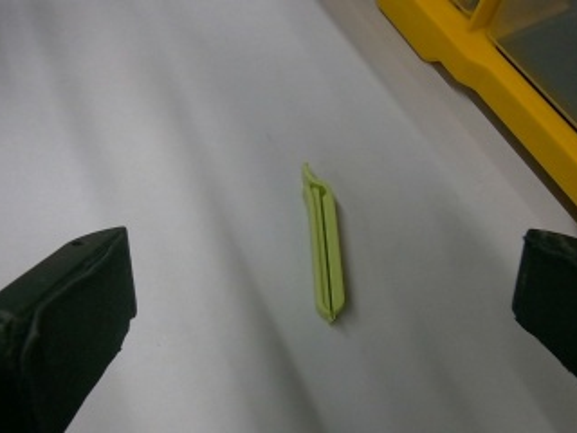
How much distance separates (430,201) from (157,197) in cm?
12.2

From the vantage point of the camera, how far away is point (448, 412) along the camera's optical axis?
0.14m

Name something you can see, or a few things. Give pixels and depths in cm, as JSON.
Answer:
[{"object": "slim green clip", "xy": [323, 246], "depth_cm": 15.4}]

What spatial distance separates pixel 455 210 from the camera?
0.17 metres

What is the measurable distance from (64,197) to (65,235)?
0.063ft

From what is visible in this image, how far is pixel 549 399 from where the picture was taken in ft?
0.46

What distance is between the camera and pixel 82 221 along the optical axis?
0.561ft

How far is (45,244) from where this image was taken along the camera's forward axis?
16.6 cm

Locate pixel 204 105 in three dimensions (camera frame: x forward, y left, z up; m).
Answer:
(0.199, 0.043, 0.056)

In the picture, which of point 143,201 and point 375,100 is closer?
point 143,201

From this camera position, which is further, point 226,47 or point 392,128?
point 226,47

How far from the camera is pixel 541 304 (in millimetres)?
83

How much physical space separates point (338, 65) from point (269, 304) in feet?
0.44

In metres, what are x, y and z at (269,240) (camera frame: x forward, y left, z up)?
(0.167, 0.008, -0.010)

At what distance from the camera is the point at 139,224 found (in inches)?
6.70

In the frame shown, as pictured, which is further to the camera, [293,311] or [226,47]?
[226,47]

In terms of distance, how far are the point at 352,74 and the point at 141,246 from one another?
137mm

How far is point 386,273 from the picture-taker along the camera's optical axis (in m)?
0.16
